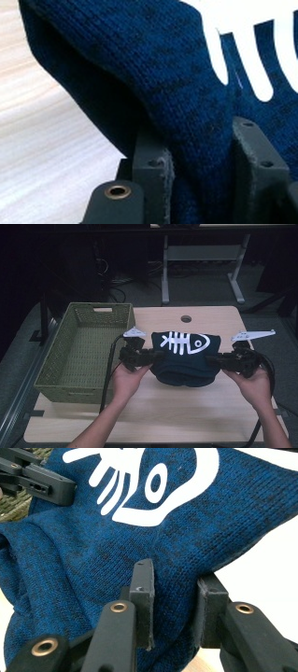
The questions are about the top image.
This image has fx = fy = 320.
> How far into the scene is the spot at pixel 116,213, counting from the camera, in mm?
64 mm
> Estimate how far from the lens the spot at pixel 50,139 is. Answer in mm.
270 mm
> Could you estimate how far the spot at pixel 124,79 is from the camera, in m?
0.081 m
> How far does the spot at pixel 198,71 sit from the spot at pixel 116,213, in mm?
43 mm
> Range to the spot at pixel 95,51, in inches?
3.1 in
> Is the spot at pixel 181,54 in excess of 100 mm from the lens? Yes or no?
no
